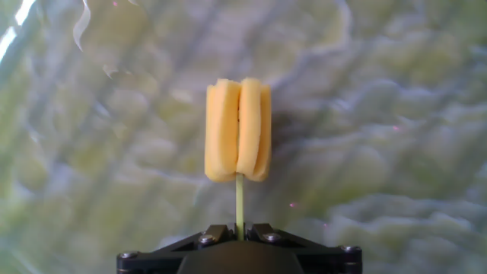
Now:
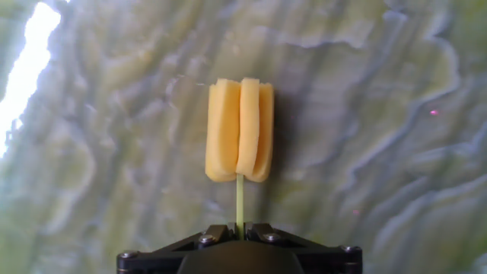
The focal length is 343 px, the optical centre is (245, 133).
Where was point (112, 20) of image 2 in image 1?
out of view
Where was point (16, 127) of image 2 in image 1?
out of view
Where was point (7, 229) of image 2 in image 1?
out of view
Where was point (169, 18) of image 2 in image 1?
out of view
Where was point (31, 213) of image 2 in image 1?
out of view
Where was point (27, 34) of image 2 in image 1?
out of view
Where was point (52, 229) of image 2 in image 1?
out of view
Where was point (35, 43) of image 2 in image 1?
out of view
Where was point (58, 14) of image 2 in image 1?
out of view
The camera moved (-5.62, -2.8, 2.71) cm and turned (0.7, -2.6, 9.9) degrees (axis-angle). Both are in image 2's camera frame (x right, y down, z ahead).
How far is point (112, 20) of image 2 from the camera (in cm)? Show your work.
Same point in image 1: out of view, so can't triangulate
Depth by eye ≈ 27.7 cm
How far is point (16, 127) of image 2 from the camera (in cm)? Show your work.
Same point in image 1: out of view, so can't triangulate
Depth by eye ≈ 28.5 cm
